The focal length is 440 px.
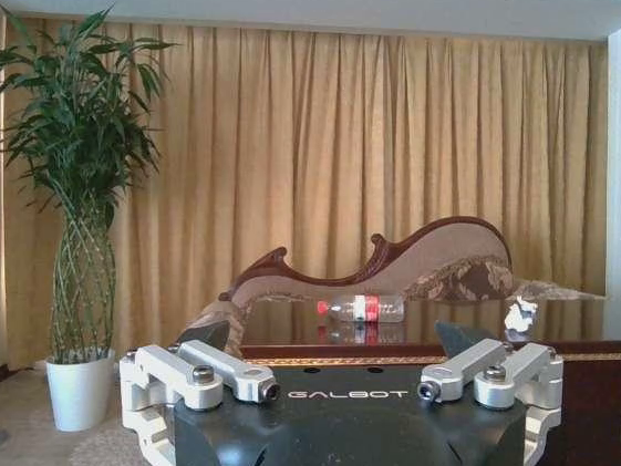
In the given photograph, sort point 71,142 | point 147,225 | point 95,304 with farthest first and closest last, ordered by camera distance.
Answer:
1. point 147,225
2. point 95,304
3. point 71,142

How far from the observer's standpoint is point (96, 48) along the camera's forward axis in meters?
2.274

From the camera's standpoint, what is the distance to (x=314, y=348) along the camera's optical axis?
0.896 meters

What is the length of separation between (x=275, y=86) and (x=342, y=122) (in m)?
0.527

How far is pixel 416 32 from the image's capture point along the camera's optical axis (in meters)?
2.992

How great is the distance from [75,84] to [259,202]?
1287 mm

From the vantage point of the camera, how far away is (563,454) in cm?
138.9

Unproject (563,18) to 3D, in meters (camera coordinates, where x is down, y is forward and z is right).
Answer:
(-1.296, 2.588, 1.529)

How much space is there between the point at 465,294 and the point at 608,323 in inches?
46.76

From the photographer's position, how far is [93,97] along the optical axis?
6.942 feet

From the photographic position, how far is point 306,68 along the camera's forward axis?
3015 mm

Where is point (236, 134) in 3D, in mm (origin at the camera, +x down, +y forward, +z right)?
(-676, 2983, -509)

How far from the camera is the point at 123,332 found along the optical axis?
2.918 metres

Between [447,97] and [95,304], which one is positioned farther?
[447,97]

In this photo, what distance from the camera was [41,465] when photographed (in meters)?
1.924

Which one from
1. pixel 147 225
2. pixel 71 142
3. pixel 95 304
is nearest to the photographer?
pixel 71 142

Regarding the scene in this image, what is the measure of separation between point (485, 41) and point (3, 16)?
3.268 metres

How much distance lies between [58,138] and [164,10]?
1.062 m

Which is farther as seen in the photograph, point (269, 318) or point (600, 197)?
point (600, 197)

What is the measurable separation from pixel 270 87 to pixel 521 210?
2042 millimetres

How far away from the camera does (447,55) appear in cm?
314.0

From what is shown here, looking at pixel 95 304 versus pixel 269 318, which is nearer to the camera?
pixel 269 318

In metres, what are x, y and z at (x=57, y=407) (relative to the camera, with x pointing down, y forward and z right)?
(0.887, 2.203, -1.285)
